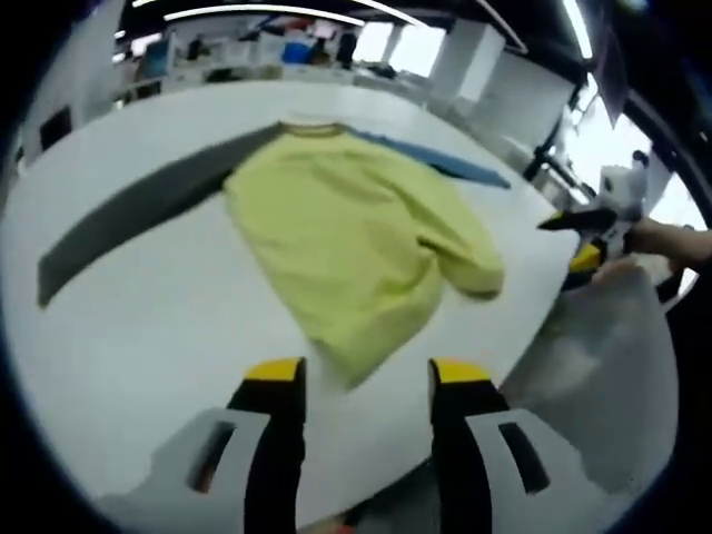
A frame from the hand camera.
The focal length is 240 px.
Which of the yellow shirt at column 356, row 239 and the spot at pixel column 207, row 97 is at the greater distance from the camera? The spot at pixel column 207, row 97.
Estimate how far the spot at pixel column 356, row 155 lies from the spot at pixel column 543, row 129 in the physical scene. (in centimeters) About 488.1cm.
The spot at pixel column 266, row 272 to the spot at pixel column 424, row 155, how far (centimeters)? About 40.6cm.
